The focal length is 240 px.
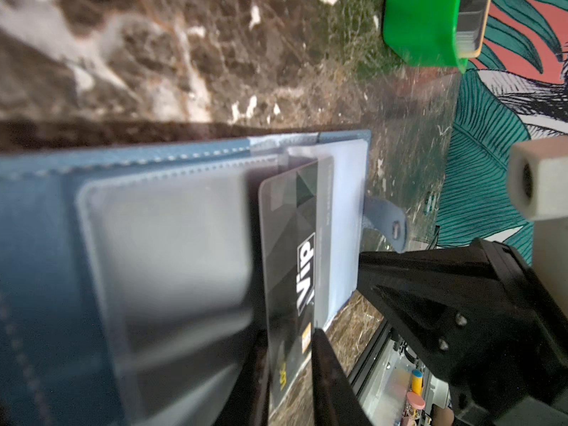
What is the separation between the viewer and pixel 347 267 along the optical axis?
14.3cm

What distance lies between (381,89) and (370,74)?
0.076 feet

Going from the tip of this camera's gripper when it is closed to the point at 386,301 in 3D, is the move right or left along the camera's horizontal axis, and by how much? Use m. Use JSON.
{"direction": "right", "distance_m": 0.067}

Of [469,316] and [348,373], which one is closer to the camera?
[469,316]

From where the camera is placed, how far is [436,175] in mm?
436

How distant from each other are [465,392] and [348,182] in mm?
126

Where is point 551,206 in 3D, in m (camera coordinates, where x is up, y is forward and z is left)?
(0.003, 0.101, -0.116)

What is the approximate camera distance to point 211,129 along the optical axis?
0.069 m

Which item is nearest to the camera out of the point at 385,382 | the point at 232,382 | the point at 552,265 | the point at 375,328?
the point at 232,382

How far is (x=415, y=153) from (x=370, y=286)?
0.626 ft

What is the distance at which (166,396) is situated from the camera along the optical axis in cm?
6.5

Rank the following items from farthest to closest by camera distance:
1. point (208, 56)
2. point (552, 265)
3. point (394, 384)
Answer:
1. point (394, 384)
2. point (552, 265)
3. point (208, 56)

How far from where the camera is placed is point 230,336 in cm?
8.0

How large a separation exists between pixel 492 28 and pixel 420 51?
0.582 m

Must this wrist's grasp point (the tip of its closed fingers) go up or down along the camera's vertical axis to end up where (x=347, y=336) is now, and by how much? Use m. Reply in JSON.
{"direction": "down", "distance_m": 0.045}

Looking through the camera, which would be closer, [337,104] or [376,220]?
[337,104]

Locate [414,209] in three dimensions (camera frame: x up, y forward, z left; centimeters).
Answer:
(0.5, 32.6, -18.0)

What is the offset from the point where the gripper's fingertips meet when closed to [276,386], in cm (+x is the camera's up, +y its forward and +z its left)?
(-1.6, 0.2, 0.4)

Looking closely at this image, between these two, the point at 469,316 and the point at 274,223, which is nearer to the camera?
the point at 274,223

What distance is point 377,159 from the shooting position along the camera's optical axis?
181 millimetres

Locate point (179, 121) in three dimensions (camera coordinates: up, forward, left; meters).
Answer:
(0.022, 0.062, 0.027)

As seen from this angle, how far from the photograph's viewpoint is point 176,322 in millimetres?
63

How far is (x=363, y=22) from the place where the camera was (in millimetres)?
126

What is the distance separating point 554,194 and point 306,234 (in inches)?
4.22

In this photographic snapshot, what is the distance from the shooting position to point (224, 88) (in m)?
0.070

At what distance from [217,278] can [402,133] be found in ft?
0.708

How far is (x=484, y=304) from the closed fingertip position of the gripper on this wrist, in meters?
0.102
